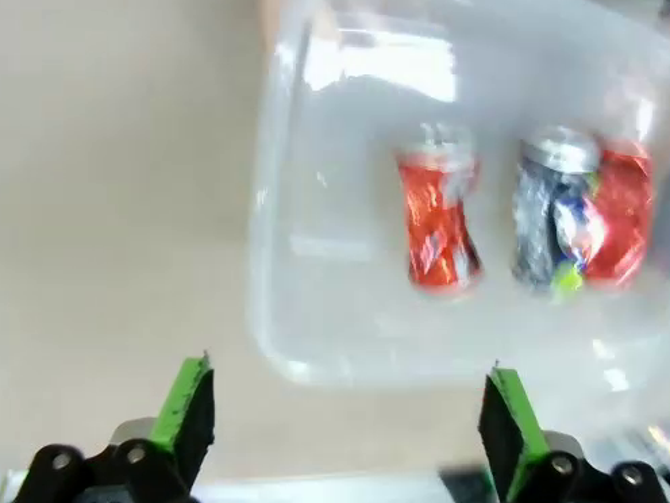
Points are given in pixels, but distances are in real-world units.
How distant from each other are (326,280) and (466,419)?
0.908 ft

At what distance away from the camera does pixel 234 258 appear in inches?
16.27

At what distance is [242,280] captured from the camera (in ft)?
1.38

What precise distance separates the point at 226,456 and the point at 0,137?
392 millimetres

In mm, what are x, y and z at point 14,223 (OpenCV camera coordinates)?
(-272, -24, 354)

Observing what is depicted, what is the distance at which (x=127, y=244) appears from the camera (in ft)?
1.27

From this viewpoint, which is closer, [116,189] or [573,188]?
[573,188]

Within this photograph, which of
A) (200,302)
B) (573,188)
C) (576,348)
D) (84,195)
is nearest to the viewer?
(573,188)

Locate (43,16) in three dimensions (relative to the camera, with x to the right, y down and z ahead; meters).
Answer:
(-0.224, -0.182, 0.301)

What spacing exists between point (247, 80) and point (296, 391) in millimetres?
302

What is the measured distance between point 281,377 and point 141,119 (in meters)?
0.28

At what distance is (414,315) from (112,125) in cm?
32.3

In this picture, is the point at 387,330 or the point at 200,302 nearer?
the point at 200,302

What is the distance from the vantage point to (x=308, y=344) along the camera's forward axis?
461 millimetres

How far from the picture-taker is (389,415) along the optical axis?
526 millimetres

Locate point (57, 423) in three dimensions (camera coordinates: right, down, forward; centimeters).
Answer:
(-28.9, 18.0, 43.4)

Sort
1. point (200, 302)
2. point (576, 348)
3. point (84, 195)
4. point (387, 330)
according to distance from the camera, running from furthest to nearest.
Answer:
point (576, 348)
point (387, 330)
point (200, 302)
point (84, 195)

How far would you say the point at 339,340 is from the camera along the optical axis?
46.6cm

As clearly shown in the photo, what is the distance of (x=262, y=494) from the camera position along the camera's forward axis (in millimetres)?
730

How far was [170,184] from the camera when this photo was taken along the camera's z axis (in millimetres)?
377

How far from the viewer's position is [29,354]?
1.309 feet

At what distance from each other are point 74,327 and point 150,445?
1.191 feet
